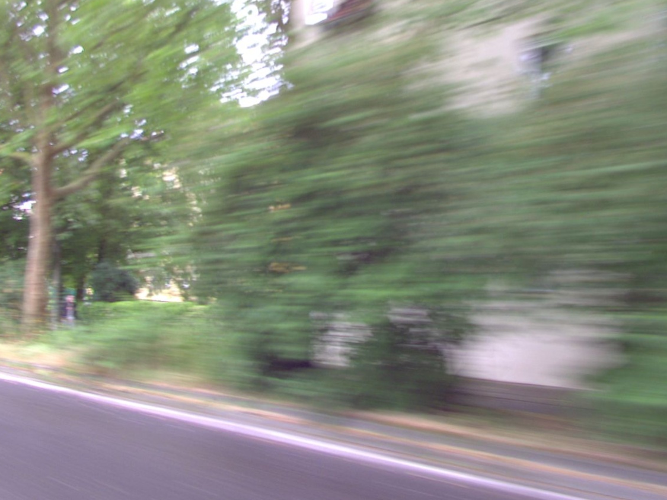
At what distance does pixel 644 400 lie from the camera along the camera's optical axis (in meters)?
9.73

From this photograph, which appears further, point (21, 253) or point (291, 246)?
point (21, 253)

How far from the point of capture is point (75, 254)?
2285cm

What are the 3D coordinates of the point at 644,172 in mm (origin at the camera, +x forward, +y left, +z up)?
(4280, -2156, 515)

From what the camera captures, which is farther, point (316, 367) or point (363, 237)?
point (316, 367)

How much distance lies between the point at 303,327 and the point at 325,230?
0.91 m

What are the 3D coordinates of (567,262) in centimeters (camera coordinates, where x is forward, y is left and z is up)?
(433, -166, -9)

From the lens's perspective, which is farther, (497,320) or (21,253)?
(21,253)

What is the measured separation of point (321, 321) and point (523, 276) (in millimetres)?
2207

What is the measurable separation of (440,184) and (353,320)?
1.37 meters

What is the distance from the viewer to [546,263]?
4.70 meters

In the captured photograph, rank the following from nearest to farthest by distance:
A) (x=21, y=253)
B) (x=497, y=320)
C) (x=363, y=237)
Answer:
(x=497, y=320) → (x=363, y=237) → (x=21, y=253)

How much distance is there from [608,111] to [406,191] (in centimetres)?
164

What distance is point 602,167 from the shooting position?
14.9 ft

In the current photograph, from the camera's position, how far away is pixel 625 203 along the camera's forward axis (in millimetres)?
4165

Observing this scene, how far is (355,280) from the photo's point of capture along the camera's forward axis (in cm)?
560

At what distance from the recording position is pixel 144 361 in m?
9.01

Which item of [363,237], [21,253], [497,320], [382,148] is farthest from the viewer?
[21,253]

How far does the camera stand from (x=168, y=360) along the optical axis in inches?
357

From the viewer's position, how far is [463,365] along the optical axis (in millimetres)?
5760

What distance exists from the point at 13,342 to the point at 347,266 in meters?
10.5

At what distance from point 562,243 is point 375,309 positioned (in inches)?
61.5

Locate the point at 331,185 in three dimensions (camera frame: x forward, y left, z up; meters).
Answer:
(5.32, 0.03, 0.55)
